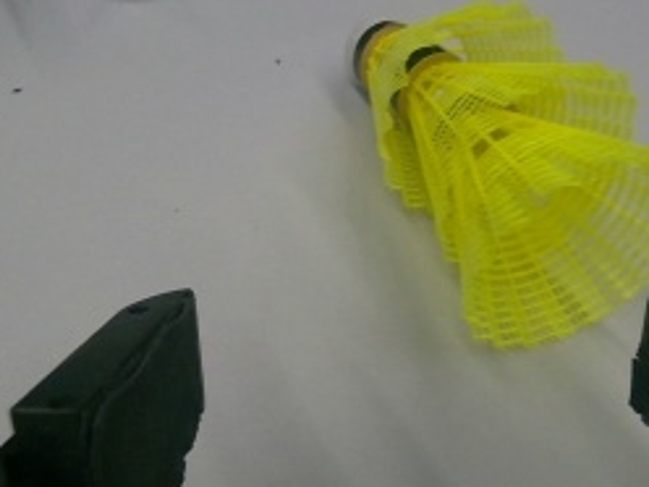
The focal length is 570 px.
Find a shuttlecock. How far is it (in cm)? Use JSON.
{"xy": [485, 77], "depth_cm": 15.1}
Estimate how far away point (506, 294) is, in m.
0.159
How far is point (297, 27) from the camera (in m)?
0.243
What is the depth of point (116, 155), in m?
0.187
